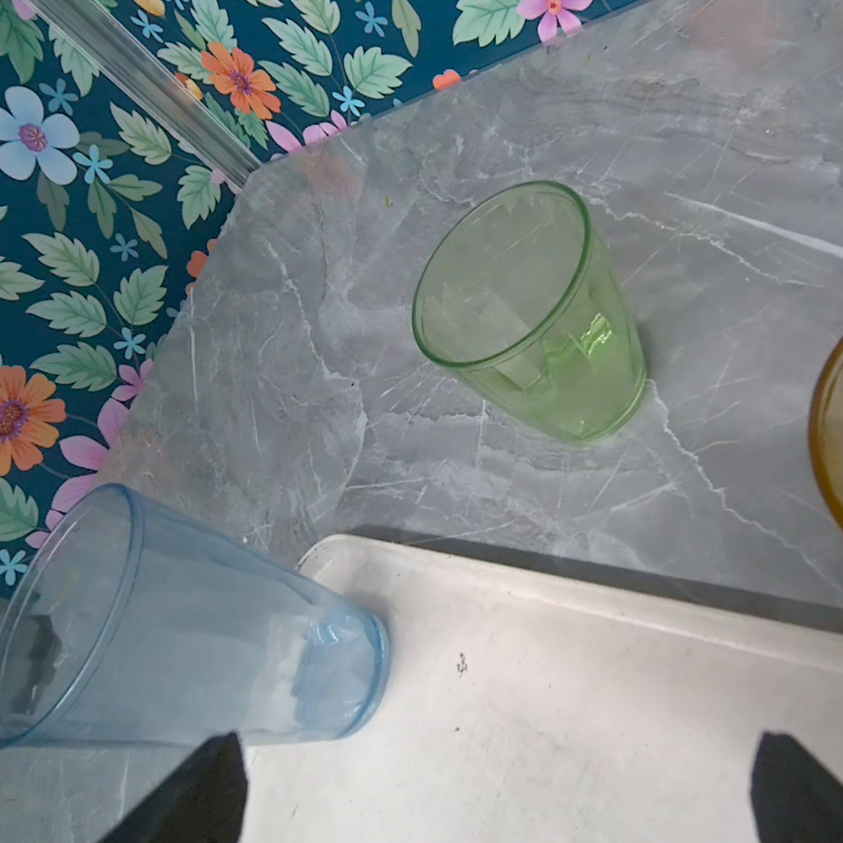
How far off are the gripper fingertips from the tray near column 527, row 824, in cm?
16.0

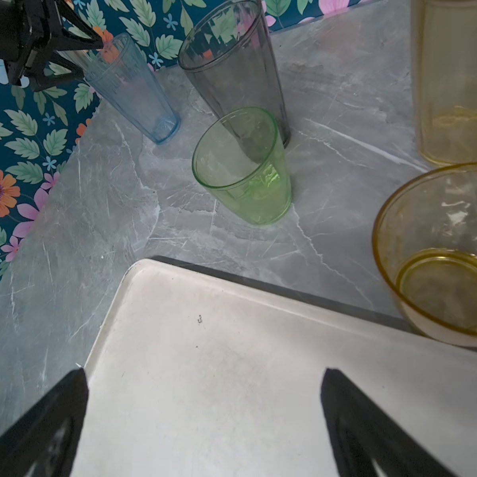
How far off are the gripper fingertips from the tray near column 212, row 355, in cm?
17.7

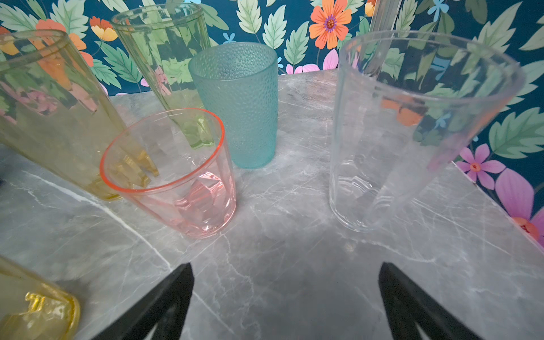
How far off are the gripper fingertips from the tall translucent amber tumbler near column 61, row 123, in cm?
19.9

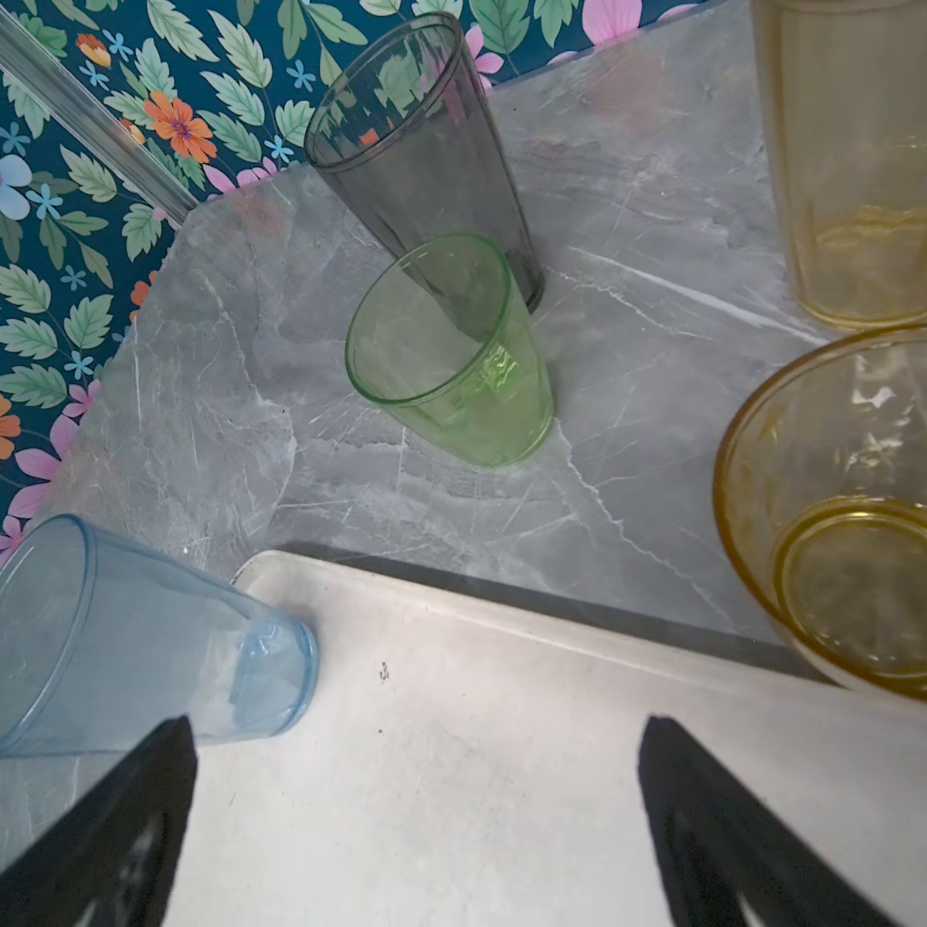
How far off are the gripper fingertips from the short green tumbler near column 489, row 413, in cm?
15.4

